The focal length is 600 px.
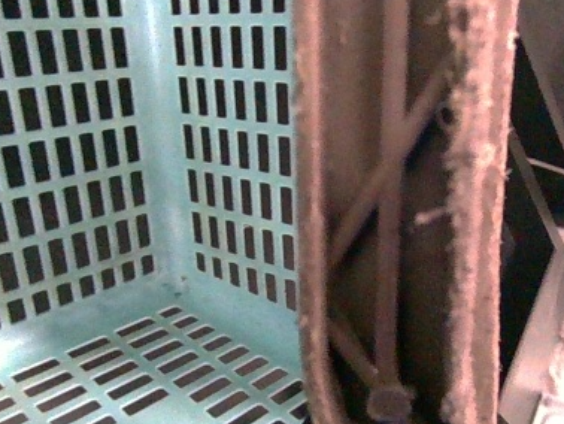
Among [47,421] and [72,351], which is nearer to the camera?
[47,421]

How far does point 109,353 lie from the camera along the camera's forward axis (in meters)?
0.342

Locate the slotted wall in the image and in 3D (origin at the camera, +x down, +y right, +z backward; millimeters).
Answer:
(38, 178), at (-17, -126, -322)

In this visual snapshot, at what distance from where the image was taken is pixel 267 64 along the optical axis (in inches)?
11.30

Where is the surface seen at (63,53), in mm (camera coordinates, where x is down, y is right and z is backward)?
(-80, -109, -314)

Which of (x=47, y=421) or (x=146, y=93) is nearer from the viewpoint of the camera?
(x=47, y=421)

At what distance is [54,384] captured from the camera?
31.8 cm

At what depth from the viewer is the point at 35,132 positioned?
1.036 ft

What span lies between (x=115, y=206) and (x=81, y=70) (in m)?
0.076

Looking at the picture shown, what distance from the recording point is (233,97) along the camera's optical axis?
30.9 centimetres

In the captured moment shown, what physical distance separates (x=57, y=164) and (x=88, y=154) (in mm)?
17

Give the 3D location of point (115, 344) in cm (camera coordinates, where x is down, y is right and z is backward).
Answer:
(7.6, -9.5, -34.9)

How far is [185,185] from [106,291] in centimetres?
7.7

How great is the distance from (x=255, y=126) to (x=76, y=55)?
0.100 metres

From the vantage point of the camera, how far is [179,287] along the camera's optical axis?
14.98 inches

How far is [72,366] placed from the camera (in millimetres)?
332

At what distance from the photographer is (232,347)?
0.343 m

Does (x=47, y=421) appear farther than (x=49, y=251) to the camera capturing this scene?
No
